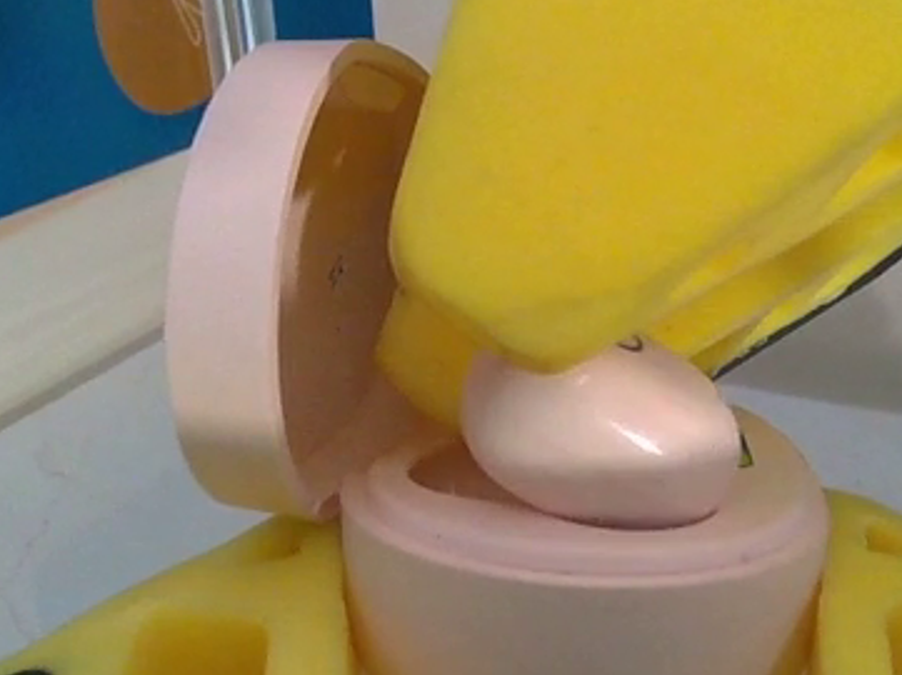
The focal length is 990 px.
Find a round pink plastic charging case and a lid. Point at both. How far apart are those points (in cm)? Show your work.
Round pink plastic charging case: at (548, 646), depth ≈ 6.2 cm
Lid: at (281, 276), depth ≈ 6.6 cm
Gap across the image ≈ 2.9 cm
Depth gap = 6.6 - 6.2 = 0.4 cm
Distance = sqrt(gap across the image^2 + depth gap^2) = sqrt(2.9^2 + 0.4^2) = 2.9 cm
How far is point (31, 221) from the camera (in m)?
0.667
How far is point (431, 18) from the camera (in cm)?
76.0
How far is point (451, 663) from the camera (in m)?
0.064
